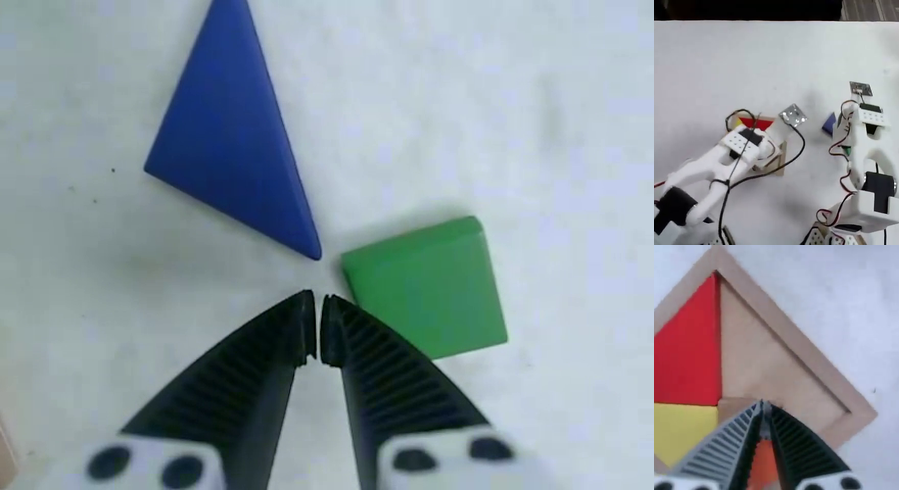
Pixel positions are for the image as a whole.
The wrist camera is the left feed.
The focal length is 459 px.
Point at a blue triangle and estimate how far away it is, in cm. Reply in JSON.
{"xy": [230, 143], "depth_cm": 10.4}
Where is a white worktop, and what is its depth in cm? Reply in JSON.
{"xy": [531, 92], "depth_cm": 10.4}
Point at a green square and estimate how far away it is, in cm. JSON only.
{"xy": [429, 289], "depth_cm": 11.6}
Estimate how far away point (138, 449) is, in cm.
7.5
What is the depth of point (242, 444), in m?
0.08
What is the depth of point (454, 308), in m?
0.12
